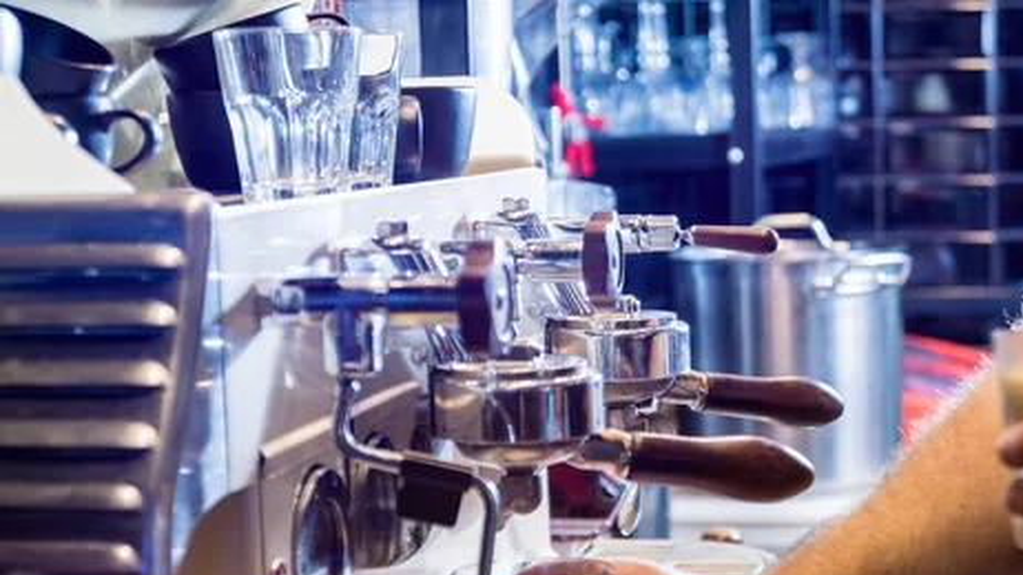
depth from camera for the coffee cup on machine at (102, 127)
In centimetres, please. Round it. 164 centimetres.
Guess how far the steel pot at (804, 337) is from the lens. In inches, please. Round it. 118 inches.
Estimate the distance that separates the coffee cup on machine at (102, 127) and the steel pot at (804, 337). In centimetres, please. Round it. 144 centimetres.
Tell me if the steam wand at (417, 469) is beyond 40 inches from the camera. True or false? True.
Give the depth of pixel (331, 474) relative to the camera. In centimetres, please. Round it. 167 centimetres.
